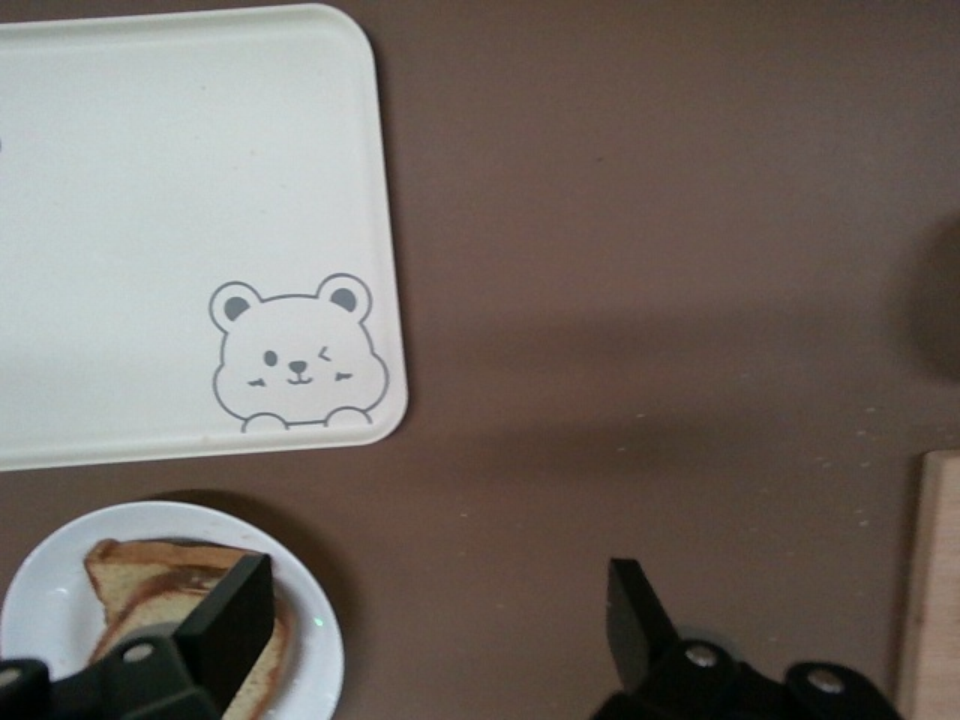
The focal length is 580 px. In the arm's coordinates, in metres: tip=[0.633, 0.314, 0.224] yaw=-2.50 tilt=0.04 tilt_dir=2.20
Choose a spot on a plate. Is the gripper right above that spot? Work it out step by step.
Plate: pixel (51, 621)
Going straight down, the gripper lands at: (464, 397)
Gap right in the picture: about -0.283 m
Gap up in the picture: about -0.145 m
Picture right, in the arm's axes = (cos(yaw), sin(yaw)) = (cos(-2.50), sin(-2.50)) = (-0.801, -0.598)
Picture up, in the arm's axes = (-sin(yaw), cos(yaw)) = (0.598, -0.801)
Move = gap right * picture right + gap up * picture up = -0.283 * (-0.801, -0.598) + (-0.145) * (0.598, -0.801) = (0.140, 0.285) m
Target = tip + move = (0.633, 0.314) + (0.140, 0.285) = (0.773, 0.599) m
Length of the move = sqrt(0.140^2 + 0.285^2) = 0.318 m
Lined up (within 0.02 m)? 0.318 >= 0.02, so no
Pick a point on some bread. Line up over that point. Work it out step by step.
Bread: pixel (147, 584)
Going straight down, the gripper lands at: (464, 397)
Gap right in the picture: about -0.208 m
Gap up in the picture: about -0.113 m
Picture right, in the arm's axes = (cos(yaw), sin(yaw)) = (cos(-2.50), sin(-2.50)) = (-0.801, -0.598)
Picture up, in the arm's axes = (-sin(yaw), cos(yaw)) = (0.598, -0.801)
Move = gap right * picture right + gap up * picture up = -0.208 * (-0.801, -0.598) + (-0.113) * (0.598, -0.801) = (0.099, 0.215) m
Target = tip + move = (0.633, 0.314) + (0.099, 0.215) = (0.732, 0.529) m
Length of the move = sqrt(0.099^2 + 0.215^2) = 0.237 m
Lined up before the move (within 0.02 m)? 0.237 >= 0.02, so no
